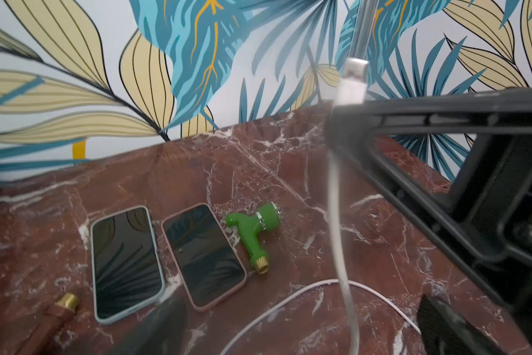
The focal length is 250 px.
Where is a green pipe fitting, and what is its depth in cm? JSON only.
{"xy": [254, 231], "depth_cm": 37.9}
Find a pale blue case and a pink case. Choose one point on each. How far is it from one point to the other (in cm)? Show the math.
Pale blue case: at (127, 262), depth ≈ 33.2 cm
Pink case: at (203, 255), depth ≈ 35.4 cm
Offset in the image plane ≈ 9.4 cm
Depth offset = 35.4 - 33.2 = 2.2 cm
Total distance = sqrt(offset in the image plane^2 + depth offset^2) = sqrt(9.4^2 + 2.2^2) = 9.7 cm
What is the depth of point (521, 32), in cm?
43.8
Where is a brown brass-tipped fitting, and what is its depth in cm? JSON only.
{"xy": [57, 314], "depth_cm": 27.2}
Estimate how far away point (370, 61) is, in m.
0.72
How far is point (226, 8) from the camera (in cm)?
48.5
